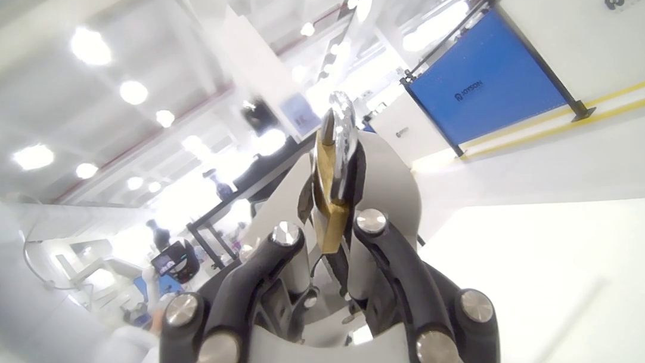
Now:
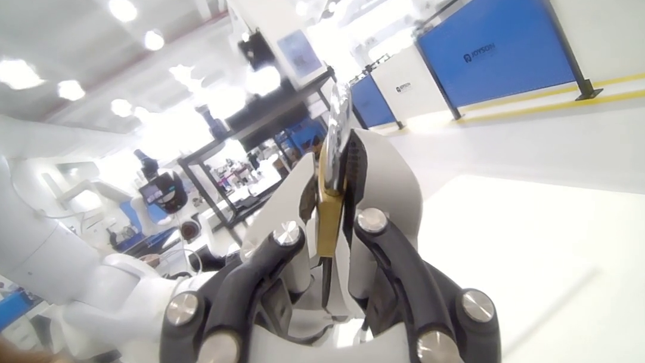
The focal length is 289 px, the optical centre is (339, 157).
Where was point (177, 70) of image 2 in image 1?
[187, 141]
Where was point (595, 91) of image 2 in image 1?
[589, 110]
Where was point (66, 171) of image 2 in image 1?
[80, 250]
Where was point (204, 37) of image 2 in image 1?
[210, 110]
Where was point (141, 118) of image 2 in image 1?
[154, 191]
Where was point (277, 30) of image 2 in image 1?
[278, 95]
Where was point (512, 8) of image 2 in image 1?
[492, 46]
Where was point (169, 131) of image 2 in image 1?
[181, 200]
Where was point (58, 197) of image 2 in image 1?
[71, 278]
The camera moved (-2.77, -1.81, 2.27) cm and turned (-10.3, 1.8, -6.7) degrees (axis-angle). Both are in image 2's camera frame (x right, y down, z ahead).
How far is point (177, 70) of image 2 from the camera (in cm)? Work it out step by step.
Match in image 1: (187, 141)
Lens distortion: small
With the camera's turn undone = (187, 141) rotated by (10.3, -1.8, 6.7) degrees = (176, 68)
Parallax in y = 68 - 70 = -2 px, too small to triangulate
Depth ~ 521.5 cm
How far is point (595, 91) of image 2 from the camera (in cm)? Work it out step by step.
Match in image 1: (589, 110)
Lens distortion: too large to triangulate
Depth ~ 190.8 cm
